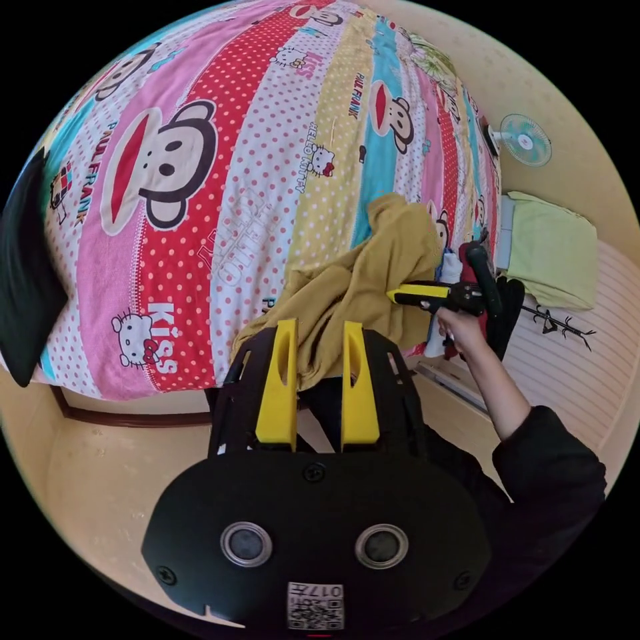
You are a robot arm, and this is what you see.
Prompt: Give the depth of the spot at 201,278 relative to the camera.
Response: 22.8 centimetres

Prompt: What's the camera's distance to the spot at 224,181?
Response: 19.5 centimetres

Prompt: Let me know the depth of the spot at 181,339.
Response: 23.3 centimetres

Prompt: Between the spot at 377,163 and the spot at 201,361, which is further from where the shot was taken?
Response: The spot at 377,163

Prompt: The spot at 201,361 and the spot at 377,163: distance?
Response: 51.7 centimetres

